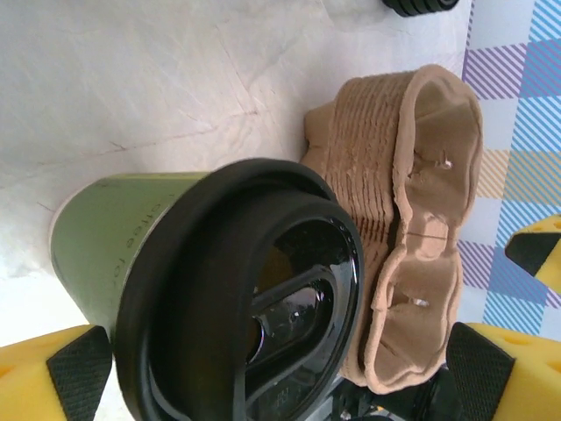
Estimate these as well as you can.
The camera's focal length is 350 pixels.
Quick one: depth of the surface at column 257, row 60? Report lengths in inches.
9.0 inches

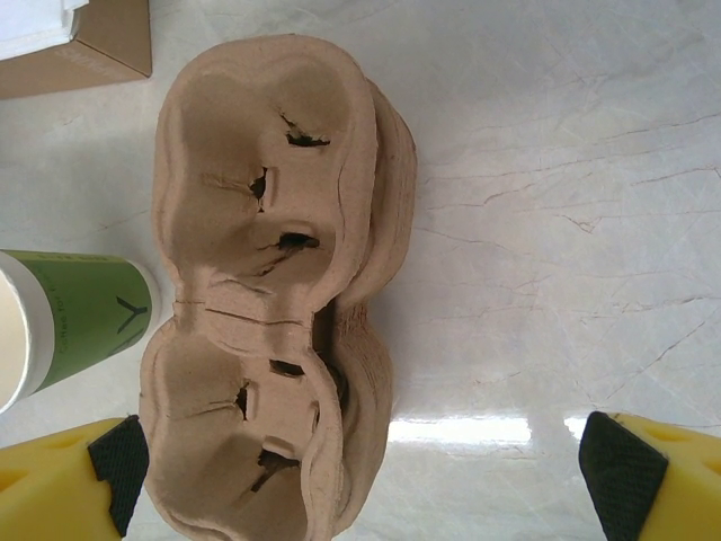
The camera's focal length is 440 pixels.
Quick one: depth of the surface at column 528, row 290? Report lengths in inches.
9.7 inches

